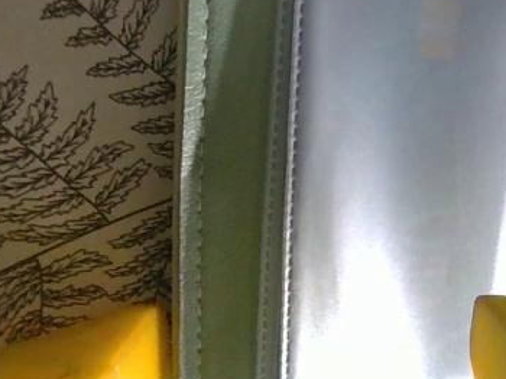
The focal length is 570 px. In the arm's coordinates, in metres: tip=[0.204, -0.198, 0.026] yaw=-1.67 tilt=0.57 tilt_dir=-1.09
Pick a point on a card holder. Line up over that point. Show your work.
Card holder: pixel (415, 26)
Going straight down, the gripper lands at: (314, 323)
Error right in the picture ≈ 0.019 m
Error up in the picture ≈ 0.050 m
Picture right, in the arm's axes = (cos(yaw), sin(yaw)) = (cos(-1.67), sin(-1.67)) = (-0.099, -0.995)
Picture up, in the arm's axes = (-sin(yaw), cos(yaw)) = (0.995, -0.099)
Move = error right × picture right + error up × picture up = 0.019 × (-0.099, -0.995) + 0.050 × (0.995, -0.099) = (0.048, -0.024) m
New position = tip + move = (0.204, -0.198) + (0.048, -0.024) = (0.252, -0.222) m
Distance to move = √(0.048² + (-0.024)²) = 0.054 m
Already lined up (within 0.02 m)? 0.054 ≥ 0.02, so no
